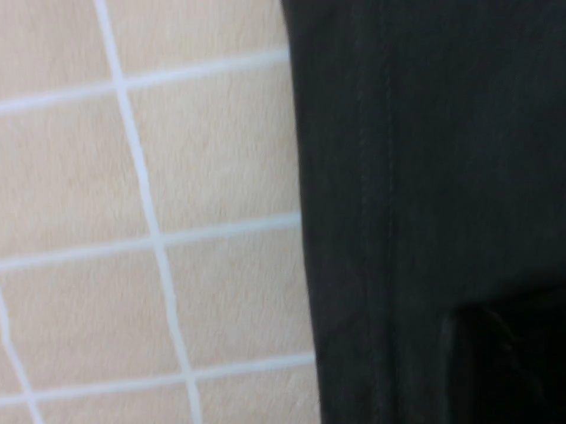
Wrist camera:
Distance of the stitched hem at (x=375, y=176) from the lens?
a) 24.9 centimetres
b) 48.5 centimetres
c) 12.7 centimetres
c
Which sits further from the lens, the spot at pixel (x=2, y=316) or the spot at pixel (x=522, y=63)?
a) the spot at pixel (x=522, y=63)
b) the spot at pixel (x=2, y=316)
b
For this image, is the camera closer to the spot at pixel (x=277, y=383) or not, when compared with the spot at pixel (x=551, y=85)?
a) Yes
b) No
b
